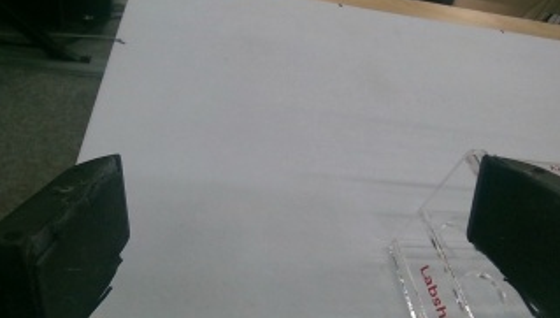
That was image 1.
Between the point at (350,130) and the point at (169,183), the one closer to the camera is the point at (169,183).
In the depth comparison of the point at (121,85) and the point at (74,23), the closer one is the point at (121,85).
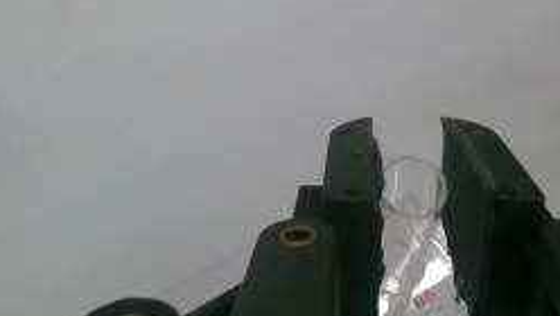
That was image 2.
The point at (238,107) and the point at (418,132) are 3.7 in apart.
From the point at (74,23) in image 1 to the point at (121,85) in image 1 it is 51.6 in.
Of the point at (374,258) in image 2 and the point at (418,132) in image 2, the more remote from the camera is the point at (418,132) in image 2.
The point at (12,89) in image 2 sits 10.9 in from the camera.
